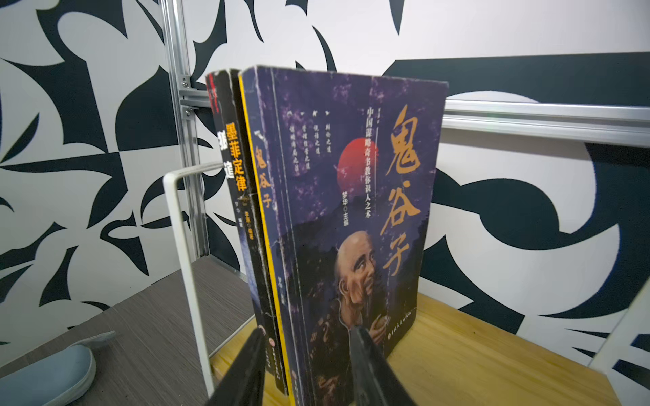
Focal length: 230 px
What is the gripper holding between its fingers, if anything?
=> Nothing
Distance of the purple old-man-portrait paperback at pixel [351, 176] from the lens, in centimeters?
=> 14.4 centimeters
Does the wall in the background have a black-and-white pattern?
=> Yes, it does
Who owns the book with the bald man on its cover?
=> I can't tell from the photo who owns it.
